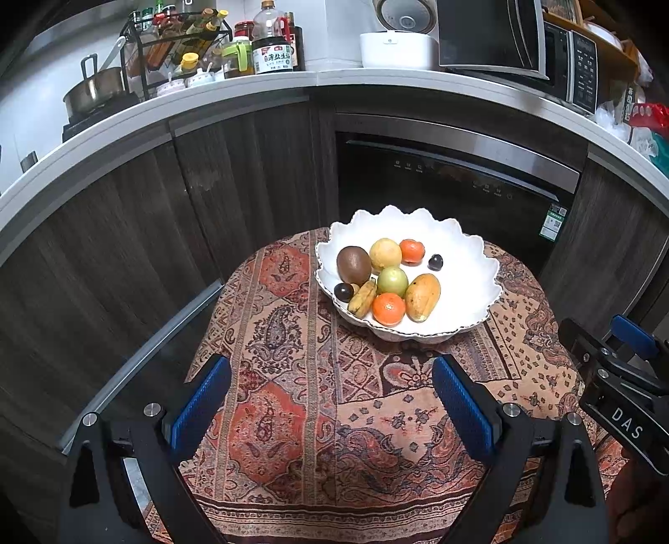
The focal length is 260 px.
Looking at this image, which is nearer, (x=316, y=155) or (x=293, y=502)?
(x=293, y=502)

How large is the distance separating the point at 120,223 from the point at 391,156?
57.6 centimetres

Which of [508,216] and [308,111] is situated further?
[308,111]

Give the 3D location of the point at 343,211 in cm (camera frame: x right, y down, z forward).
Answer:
(3.7, -21.9, 74.7)

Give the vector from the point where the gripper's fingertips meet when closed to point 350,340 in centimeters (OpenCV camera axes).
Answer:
(2.7, 4.2, 21.6)

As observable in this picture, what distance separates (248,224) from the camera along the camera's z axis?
0.543m

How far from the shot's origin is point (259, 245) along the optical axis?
0.597 meters

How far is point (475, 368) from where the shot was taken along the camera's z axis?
0.295 m

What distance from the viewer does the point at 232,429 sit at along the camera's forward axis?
25.6 cm

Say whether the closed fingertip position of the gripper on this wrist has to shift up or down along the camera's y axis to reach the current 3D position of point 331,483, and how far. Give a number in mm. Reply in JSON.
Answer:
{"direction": "down", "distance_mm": 173}

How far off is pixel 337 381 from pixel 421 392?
4.16 inches

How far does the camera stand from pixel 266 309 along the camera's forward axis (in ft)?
1.291

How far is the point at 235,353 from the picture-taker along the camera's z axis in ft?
1.102

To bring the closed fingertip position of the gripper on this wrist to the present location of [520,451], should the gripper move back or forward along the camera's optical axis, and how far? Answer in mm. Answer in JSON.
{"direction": "back", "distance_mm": 85}

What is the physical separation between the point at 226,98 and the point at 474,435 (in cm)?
51.4

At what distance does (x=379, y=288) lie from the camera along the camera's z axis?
37.5 centimetres

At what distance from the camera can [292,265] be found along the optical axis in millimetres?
468

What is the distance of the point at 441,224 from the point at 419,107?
26.6 cm

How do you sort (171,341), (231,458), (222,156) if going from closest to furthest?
1. (231,458)
2. (222,156)
3. (171,341)

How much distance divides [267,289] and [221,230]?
17.6 cm

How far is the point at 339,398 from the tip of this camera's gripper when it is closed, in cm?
18.5

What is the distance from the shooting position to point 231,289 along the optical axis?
0.432m

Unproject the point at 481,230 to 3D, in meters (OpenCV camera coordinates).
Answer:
(0.359, -0.128, 0.527)

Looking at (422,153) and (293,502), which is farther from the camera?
(422,153)

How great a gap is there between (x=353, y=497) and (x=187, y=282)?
462 mm

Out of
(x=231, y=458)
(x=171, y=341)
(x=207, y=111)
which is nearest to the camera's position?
(x=231, y=458)

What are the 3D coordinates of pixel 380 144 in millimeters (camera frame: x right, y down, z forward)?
(120, -337, 546)
